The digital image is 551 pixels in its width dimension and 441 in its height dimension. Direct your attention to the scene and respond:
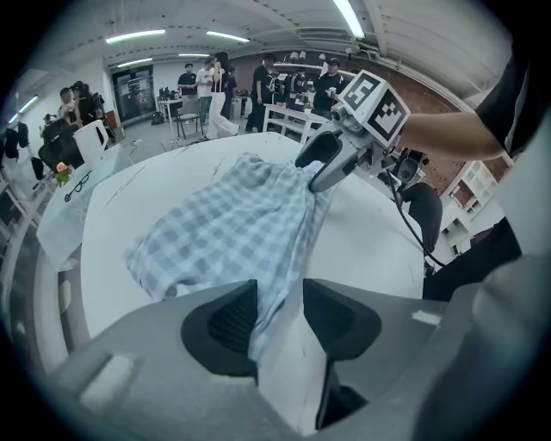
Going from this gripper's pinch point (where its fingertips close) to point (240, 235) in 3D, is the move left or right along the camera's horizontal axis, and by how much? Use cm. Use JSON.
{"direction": "left", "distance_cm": 5.3}

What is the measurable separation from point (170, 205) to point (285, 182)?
202mm

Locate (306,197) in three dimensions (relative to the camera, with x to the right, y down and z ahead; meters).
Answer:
(0.047, -0.030, 0.210)

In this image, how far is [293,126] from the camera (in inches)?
62.80

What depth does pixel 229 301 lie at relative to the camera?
73 mm

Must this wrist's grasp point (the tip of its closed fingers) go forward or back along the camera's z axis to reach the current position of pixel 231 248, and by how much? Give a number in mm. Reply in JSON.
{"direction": "forward", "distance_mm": 29}

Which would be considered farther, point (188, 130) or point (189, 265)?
point (188, 130)

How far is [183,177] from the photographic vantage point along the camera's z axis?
231mm

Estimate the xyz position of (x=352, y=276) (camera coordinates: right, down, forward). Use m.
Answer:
(0.103, 0.084, 0.157)

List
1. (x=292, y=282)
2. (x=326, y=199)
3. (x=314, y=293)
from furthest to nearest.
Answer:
(x=326, y=199)
(x=292, y=282)
(x=314, y=293)

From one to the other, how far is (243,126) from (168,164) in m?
3.82

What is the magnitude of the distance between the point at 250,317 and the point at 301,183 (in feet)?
0.69

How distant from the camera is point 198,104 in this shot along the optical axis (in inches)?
73.86

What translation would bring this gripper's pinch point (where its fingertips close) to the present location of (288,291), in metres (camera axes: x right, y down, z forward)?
(0.003, 0.029, 0.018)

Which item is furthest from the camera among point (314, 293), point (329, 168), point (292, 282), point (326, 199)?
point (326, 199)

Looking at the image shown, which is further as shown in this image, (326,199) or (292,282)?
(326,199)

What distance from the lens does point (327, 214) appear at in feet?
0.74

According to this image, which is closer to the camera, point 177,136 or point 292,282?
point 292,282

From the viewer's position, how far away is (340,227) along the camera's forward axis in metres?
0.21

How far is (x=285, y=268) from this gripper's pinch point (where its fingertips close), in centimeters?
3.1

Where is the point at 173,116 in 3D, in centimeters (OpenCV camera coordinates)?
(-332.4, -314.5, 282.3)

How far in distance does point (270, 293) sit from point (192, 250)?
0.315 ft

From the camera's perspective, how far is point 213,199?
170 millimetres

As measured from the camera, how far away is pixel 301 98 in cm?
128.4

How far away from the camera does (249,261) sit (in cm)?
13.5

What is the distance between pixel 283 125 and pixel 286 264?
2018 millimetres

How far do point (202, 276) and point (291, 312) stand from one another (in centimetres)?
9.9
